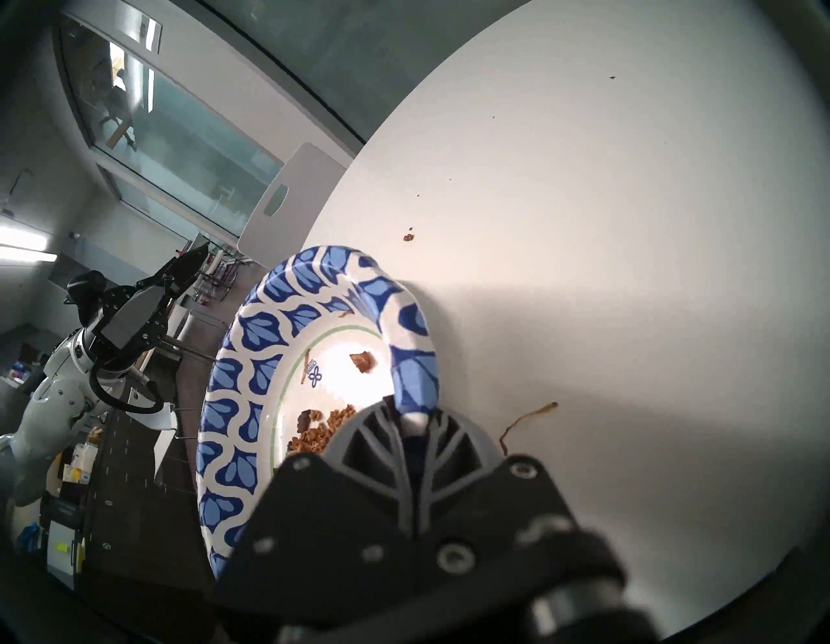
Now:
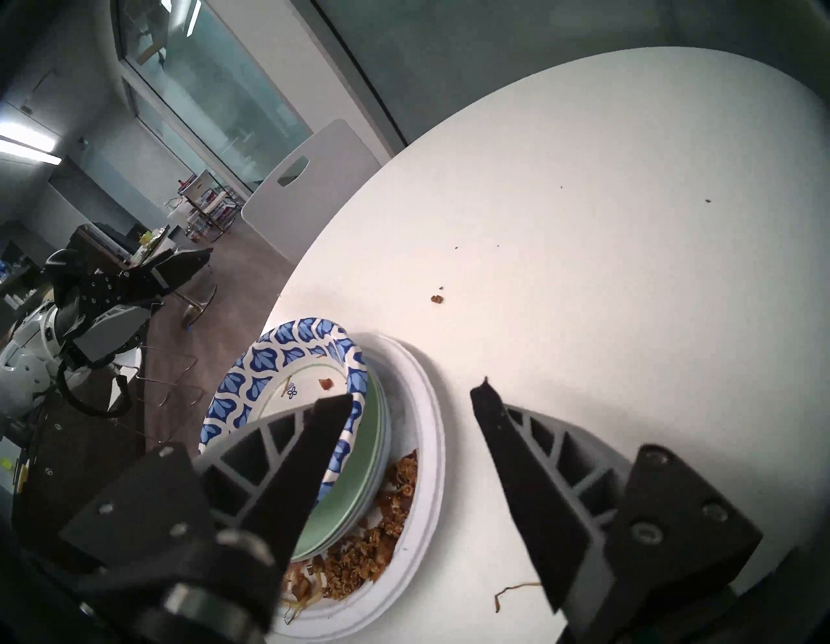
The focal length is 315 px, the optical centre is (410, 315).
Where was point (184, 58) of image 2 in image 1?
[152, 133]
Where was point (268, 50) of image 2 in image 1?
[227, 101]
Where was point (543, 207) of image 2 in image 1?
[482, 136]
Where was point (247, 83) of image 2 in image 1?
[217, 139]
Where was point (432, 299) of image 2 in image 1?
[404, 238]
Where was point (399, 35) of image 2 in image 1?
[339, 53]
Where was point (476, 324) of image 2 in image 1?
[443, 240]
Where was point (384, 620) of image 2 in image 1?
hidden
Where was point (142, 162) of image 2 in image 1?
[137, 241]
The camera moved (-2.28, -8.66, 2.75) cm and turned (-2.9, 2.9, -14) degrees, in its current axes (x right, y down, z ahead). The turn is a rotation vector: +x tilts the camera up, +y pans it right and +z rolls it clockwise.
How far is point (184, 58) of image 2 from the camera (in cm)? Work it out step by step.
Same point in image 1: (152, 133)
Lens distortion: too large to triangulate
Depth by eye ≈ 186.0 cm
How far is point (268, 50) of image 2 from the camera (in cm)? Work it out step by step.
Same point in image 1: (227, 101)
Lens distortion: too large to triangulate
Depth by eye ≈ 104.2 cm
